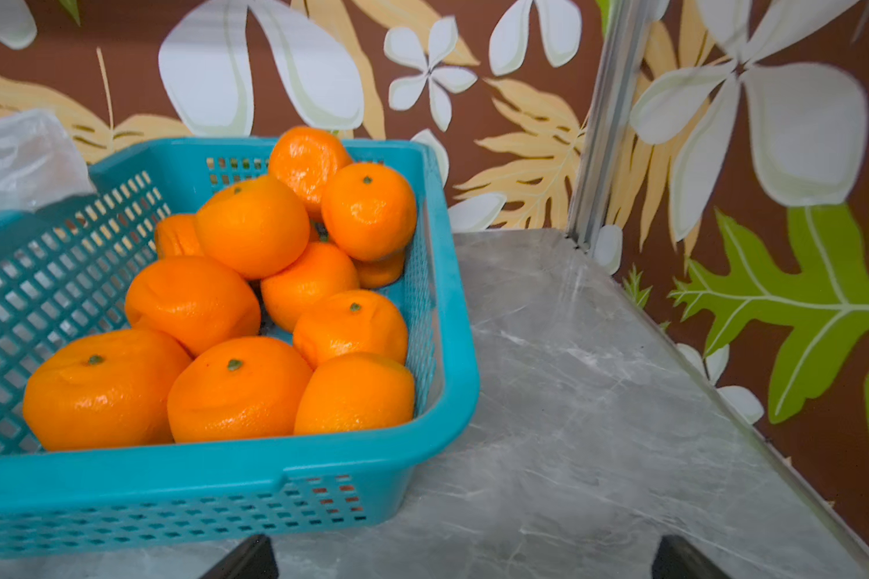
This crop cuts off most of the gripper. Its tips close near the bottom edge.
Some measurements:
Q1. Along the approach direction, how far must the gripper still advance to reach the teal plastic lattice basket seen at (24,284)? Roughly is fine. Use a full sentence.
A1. The along-axis distance from the fingertips to the teal plastic lattice basket works out to 155 mm.

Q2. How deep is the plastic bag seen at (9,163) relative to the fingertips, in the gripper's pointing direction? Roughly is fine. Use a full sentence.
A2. In the gripper's forward direction, the gap from the tips to the plastic bag seen at (9,163) measures 166 mm.

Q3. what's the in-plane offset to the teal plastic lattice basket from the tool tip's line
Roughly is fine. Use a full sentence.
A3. To face the teal plastic lattice basket head-on, the hand should translate 263 mm left and 8 mm up.

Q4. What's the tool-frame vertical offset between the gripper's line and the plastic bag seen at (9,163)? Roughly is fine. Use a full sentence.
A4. In the gripper frame, the vertical correction needed to align with the plastic bag seen at (9,163) is 70 mm up.

